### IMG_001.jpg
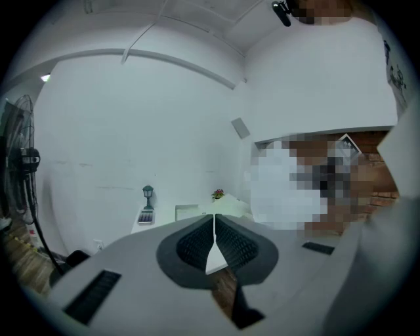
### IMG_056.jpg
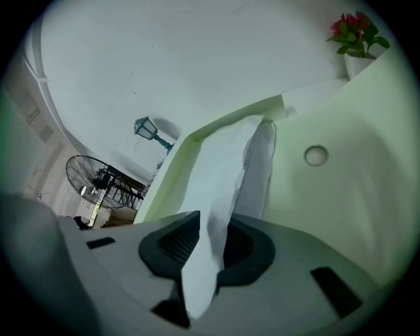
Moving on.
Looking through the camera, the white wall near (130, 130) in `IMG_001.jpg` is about 0.587 m away.
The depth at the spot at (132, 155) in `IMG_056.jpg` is 0.636 m.
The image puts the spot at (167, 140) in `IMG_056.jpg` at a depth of 0.409 m.
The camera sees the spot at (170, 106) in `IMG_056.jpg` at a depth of 0.272 m.
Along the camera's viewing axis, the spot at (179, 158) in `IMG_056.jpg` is 0.193 m out.
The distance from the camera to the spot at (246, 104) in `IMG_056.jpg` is 0.128 m.
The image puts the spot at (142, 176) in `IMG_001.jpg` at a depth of 0.638 m.
